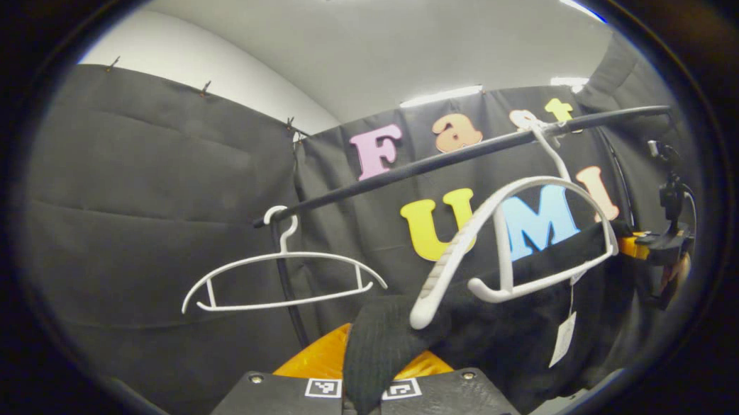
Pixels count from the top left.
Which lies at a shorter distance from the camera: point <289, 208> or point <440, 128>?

point <289, 208>

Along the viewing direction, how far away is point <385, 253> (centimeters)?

109.2 cm

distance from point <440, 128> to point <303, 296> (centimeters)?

129.4 cm

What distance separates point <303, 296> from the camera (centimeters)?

101.7 cm

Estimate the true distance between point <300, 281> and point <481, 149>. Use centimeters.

105.8 cm

